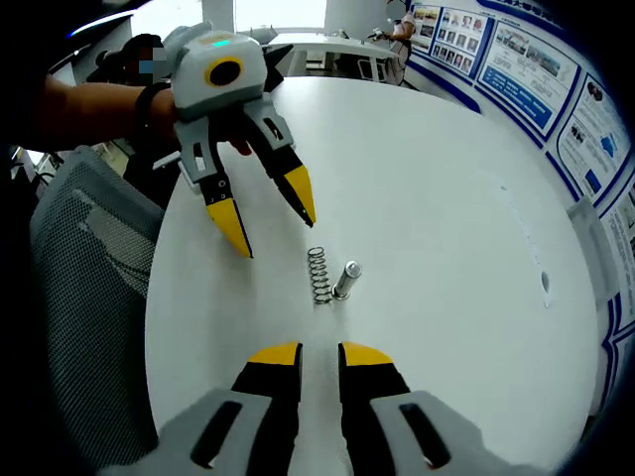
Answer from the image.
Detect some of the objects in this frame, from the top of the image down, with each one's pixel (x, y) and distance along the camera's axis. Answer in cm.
1. silver metal pin: [352, 271], 13.4 cm
2. metal spring: [319, 281], 18.6 cm
3. white desk: [475, 283], 19.9 cm

